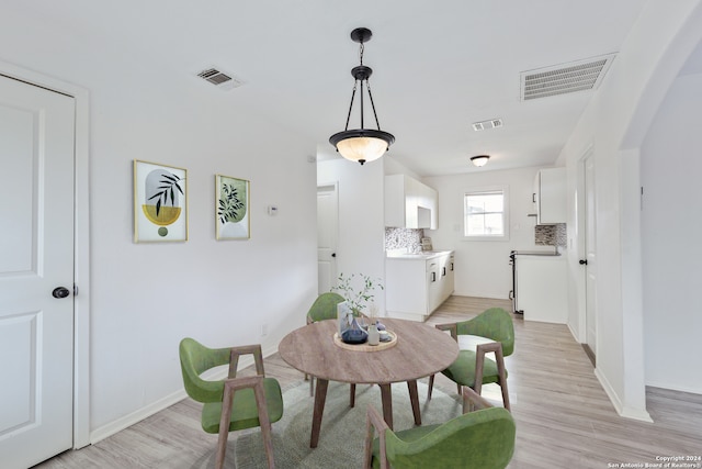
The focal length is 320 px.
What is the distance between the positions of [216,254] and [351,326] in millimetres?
1515

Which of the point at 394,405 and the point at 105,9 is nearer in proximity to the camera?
the point at 105,9

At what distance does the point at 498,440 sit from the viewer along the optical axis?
1.02 m

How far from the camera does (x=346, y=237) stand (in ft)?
16.3

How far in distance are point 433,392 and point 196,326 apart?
2011 mm

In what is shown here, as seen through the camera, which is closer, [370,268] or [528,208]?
[370,268]

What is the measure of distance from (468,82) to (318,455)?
288 centimetres

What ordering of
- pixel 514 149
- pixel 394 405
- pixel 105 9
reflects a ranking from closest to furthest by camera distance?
1. pixel 105 9
2. pixel 394 405
3. pixel 514 149

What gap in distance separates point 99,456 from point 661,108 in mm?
4555

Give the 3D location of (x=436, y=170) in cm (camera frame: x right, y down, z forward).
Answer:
(164, -123, 618)

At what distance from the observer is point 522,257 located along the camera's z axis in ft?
15.4

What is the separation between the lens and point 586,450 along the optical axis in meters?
1.86

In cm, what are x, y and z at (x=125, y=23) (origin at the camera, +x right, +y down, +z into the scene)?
(-134, -125, 190)

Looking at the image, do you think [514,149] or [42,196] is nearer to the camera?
[42,196]

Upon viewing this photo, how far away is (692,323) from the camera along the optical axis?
2.46 meters

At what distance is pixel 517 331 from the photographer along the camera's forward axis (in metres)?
4.21

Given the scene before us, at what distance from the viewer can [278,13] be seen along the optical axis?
1.81 m

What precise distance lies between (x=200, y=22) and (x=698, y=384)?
434 centimetres

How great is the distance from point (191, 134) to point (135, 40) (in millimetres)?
714

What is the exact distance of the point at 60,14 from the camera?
5.90ft

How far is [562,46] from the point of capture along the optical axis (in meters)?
2.13

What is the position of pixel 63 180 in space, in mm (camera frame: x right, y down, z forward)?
(-1680, -314, 1869)

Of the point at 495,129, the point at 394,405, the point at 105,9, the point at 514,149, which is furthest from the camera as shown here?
the point at 514,149
